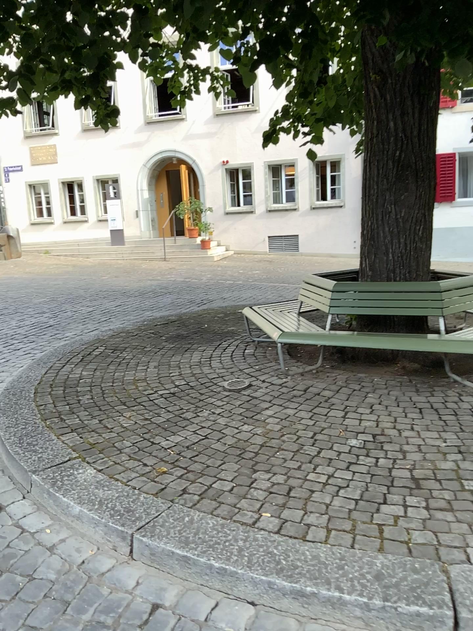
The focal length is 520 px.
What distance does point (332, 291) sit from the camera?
4.44 metres

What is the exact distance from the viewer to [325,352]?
473 cm

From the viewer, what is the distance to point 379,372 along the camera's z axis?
13.7 ft

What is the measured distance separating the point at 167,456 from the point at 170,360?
2.02 metres

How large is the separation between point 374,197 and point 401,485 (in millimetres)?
2722

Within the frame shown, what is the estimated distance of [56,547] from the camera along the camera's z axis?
89.0 inches

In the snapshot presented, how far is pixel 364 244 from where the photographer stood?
183 inches

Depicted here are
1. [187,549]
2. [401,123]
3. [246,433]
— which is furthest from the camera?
[401,123]

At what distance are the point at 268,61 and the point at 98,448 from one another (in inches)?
135

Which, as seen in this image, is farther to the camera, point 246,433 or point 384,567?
point 246,433

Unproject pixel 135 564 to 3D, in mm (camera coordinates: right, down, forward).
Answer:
(-411, 1011, 2111)

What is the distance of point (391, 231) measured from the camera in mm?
4473

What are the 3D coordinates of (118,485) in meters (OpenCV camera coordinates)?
(-0.58, 0.84, 2.55)

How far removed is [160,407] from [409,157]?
2842mm

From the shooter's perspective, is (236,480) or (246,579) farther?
(236,480)

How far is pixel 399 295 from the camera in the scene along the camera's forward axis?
4160 mm

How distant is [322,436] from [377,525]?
36.1 inches

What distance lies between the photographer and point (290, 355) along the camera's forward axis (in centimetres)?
476

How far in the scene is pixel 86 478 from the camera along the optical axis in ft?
8.67

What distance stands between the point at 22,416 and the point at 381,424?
7.74 feet

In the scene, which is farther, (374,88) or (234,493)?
(374,88)

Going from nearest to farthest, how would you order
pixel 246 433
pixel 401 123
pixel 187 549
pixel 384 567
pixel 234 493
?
pixel 384 567, pixel 187 549, pixel 234 493, pixel 246 433, pixel 401 123

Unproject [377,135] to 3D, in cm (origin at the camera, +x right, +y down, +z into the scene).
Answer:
(117, -150, 441)
